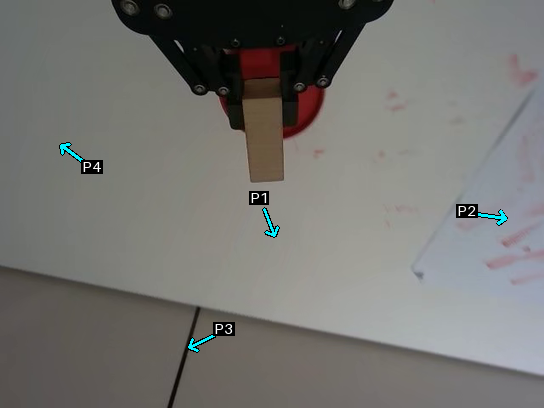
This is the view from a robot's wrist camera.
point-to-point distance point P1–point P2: 0.183 metres
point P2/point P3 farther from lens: Point P3
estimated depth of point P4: 0.250 metres
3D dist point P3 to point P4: 0.218 metres
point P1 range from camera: 0.293 metres
